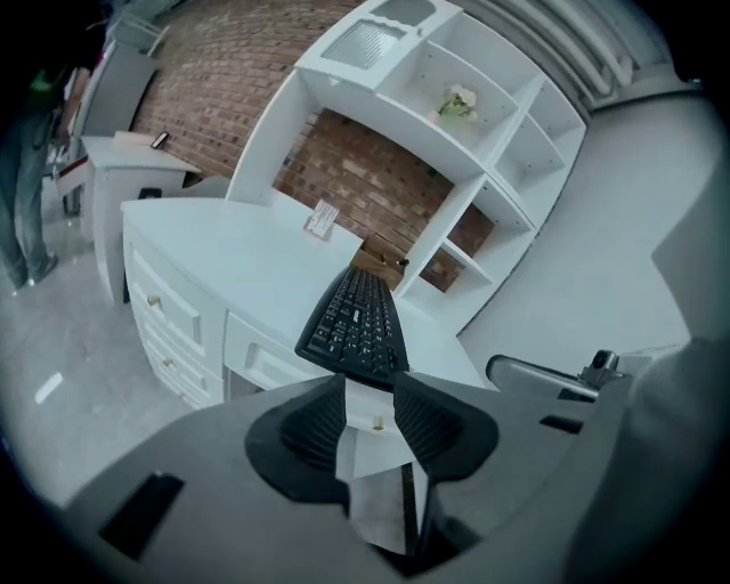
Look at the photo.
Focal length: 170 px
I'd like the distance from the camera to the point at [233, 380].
About 0.298 m.
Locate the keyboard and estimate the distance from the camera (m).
[356, 325], 0.215 m
